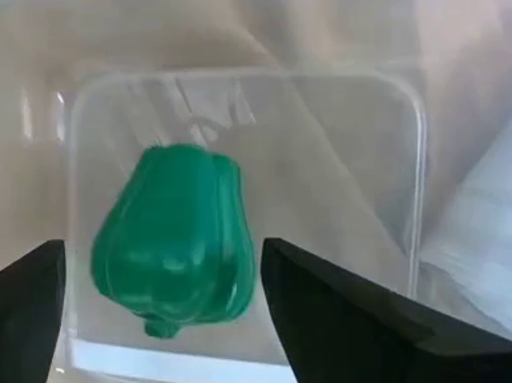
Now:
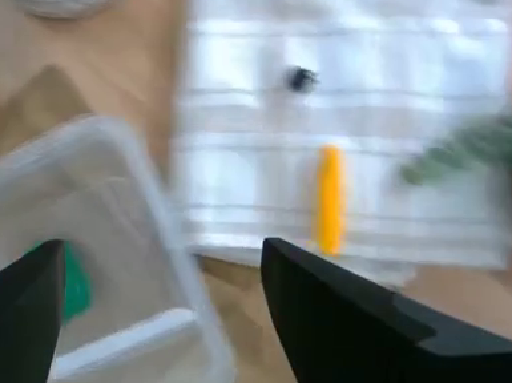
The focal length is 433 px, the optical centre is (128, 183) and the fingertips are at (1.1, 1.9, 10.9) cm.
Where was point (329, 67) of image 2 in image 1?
out of view
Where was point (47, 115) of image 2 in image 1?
out of view
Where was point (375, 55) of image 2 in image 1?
out of view
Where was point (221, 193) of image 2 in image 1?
out of view
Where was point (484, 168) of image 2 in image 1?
out of view
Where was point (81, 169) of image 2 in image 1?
[321, 20]
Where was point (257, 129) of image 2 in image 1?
out of view
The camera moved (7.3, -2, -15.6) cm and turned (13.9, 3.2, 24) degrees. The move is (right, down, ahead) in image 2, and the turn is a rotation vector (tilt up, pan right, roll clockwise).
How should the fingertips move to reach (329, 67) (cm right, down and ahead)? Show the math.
In image 1: out of view, so can't triangulate
Depth by eye ≈ 27.7 cm
Right of the camera ≈ 13.0 cm
Down from the camera ≈ -7.5 cm
From the fingertips = (right, down, depth) - fingertips = (13.0, -7.5, 27.7) - (1.1, 1.9, 10.9) = (11.9, -9.4, 16.8) cm
Would the fingertips close on that exact spot? no
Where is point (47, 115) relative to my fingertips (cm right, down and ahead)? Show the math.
In image 1: out of view, so can't triangulate
Depth by eye ≈ 33.0 cm
Right of the camera = (x - centre x) · depth / focal length = (47 - 128) · 33.0 / 433 = -6.2 cm
Down from the camera = (y - centre y) · depth / focal length = (115 - 183) · 33.0 / 433 = -5.2 cm
From the fingertips = (right, down, depth) - fingertips = (-6.2, -5.2, 33.0) - (1.1, 1.9, 10.9) = (-7.3, -7.1, 22.1) cm
Would the fingertips close on that exact spot? no
